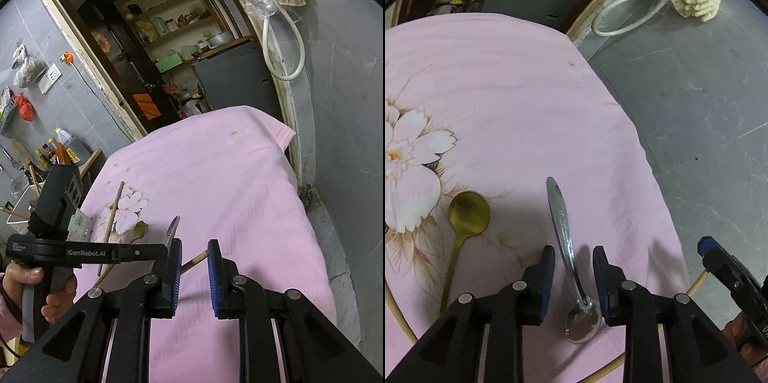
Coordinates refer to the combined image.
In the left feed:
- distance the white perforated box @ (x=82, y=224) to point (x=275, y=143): 41.5cm
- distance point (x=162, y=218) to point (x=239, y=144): 18.8cm
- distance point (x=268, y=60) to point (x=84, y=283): 76.7cm
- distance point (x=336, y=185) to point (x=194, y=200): 76.7cm
